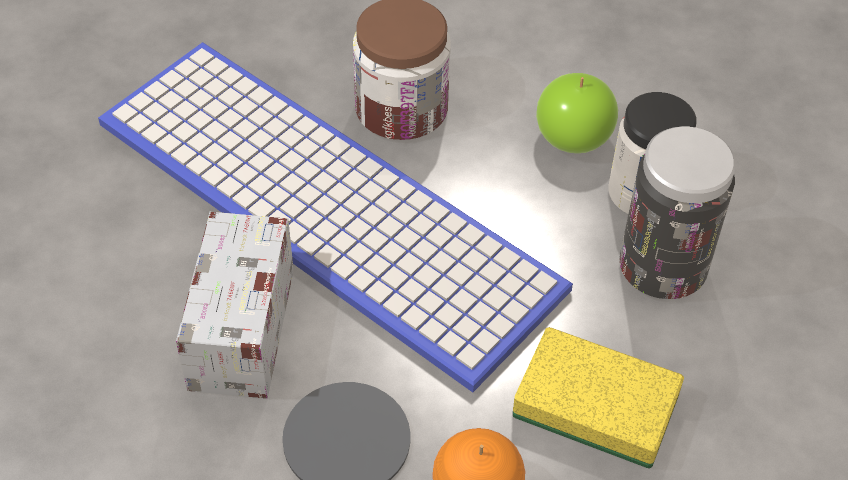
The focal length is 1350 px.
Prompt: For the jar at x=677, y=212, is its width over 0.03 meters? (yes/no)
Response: Yes

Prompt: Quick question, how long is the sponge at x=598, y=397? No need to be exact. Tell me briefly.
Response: I'd guess 0.11 meters.

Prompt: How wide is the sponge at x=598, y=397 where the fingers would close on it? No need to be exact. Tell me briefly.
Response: 0.08 meters, roughly.

